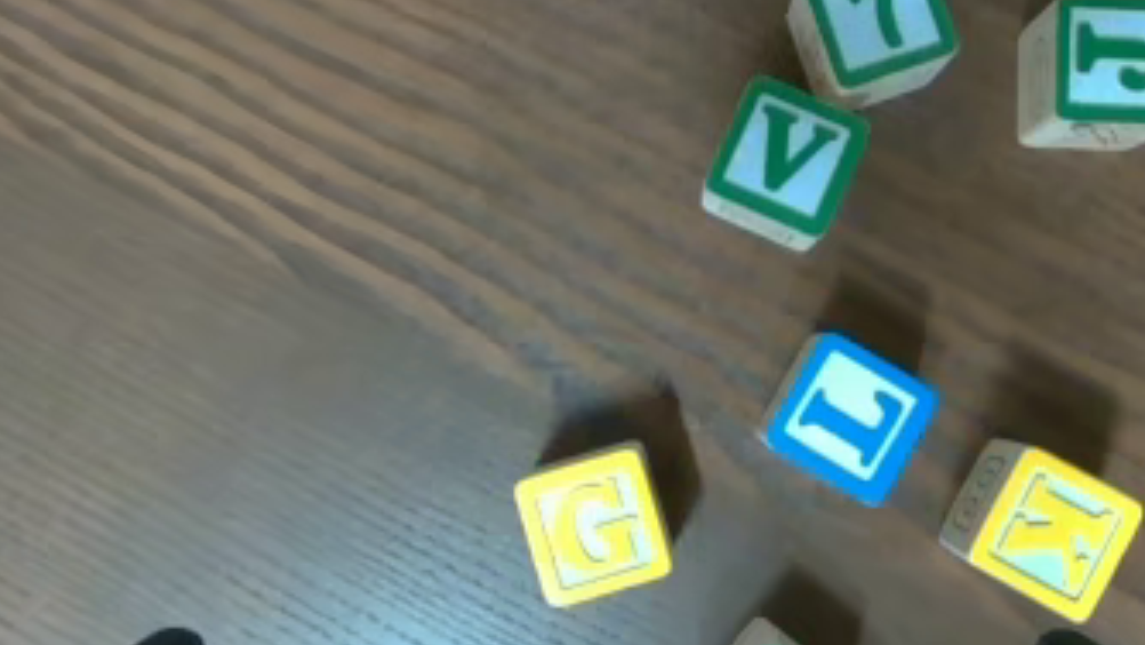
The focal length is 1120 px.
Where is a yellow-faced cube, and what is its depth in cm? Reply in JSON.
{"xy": [591, 519], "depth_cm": 25.5}
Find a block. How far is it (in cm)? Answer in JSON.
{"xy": [1043, 526], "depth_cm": 24.9}
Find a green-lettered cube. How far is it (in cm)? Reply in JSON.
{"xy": [1102, 56], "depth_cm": 25.4}
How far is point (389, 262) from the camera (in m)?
0.293
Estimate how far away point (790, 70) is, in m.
0.290
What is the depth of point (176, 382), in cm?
29.4
